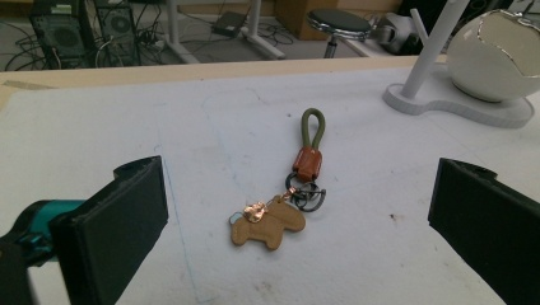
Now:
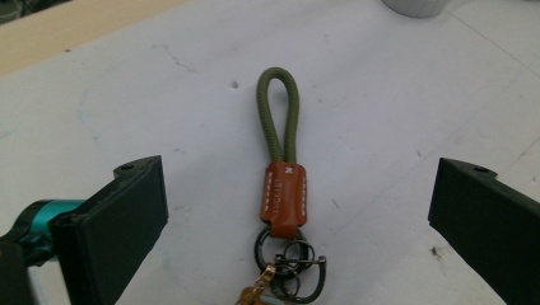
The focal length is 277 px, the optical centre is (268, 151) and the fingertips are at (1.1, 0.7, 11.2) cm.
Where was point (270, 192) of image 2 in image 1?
[300, 158]
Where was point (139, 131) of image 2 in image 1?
[231, 120]
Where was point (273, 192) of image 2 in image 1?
[302, 157]
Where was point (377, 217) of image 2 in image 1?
[360, 191]
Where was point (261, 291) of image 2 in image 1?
[285, 199]
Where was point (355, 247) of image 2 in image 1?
[344, 200]
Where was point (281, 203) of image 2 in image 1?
[305, 163]
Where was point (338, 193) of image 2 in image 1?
[338, 175]
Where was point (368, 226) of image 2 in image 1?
[353, 194]
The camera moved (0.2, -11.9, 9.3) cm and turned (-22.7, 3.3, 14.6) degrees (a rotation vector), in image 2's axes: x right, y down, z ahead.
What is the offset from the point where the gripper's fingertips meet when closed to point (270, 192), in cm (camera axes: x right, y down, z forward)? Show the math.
Same point in image 1: (300, 158)
Lens distortion: small
With the camera's turn undone = (300, 158) rotated by (22.7, -3.3, -14.6) degrees = (272, 38)
Parallax in y = 38 - 192 = -154 px
Pixels from centre = 38 - 151 = -113 px
Depth = (focal length × move down - pixels from centre × move ahead) / parallax = (277 × (-11.9) - (-113) × 9.3) / (-154) = (-3296.3 - (-1050.9)) / (-154) = -2245.4 / (-154) = 14.6 cm
Right of the camera = (x - centre x) × depth / focal length = (270 - 268) × 14.6 / 277 = 0.1 cm
Down from the camera = (y - centre y) × depth / focal length = (192 - 151) × 14.6 / 277 = 2.2 cm
Offset = (right, down, depth) - fingertips = (0.1, 2.2, 14.6) - (1.1, 0.7, 11.2) = (-1.0, 1.5, 3.4) cm
Between the fingers? no
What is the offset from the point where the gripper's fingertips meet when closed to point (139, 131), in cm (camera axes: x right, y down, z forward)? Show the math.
Same point in image 1: (231, 120)
Lens distortion: small
With the camera's turn undone = (231, 120) rotated by (22.7, -3.3, -14.6) degrees = (186, 12)
Parallax in y = 12 - 131 = -119 px
Pixels from centre = 12 - 151 = -139 px
Depth = (focal length × move down - pixels from centre × move ahead) / parallax = (277 × (-11.9) - (-139) × 9.3) / (-119) = (-3296.3 - (-1292.7)) / (-119) = -2003.6 / (-119) = 16.8 cm
Right of the camera = (x - centre x) × depth / focal length = (139 - 268) × 16.8 / 277 = -7.8 cm
Down from the camera = (y - centre y) × depth / focal length = (131 - 151) × 16.8 / 277 = -1.2 cm
Offset = (right, down, depth) - fingertips = (-7.8, -1.2, 16.8) - (1.1, 0.7, 11.2) = (-8.9, -1.9, 5.6) cm
Between the fingers? no
